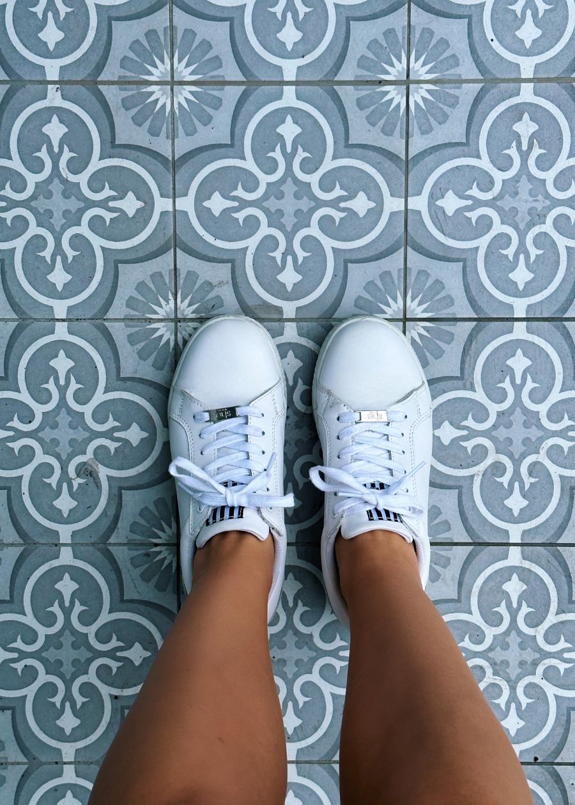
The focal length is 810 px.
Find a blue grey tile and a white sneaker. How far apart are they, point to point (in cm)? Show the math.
Blue grey tile: at (289, 201), depth ≈ 67.9 cm
White sneaker: at (370, 442), depth ≈ 68.3 cm
Gap across the image ≈ 21.2 cm
Depth gap = 68.3 - 67.9 = 0.4 cm
Total distance = √(gap across the image² + depth gap²) = √(21.2² + 0.4²) = 21.2 cm
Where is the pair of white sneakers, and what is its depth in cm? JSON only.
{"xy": [255, 427], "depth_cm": 68.0}
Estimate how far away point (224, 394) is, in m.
0.691
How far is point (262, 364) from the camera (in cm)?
68.1
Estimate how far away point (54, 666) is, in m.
0.709
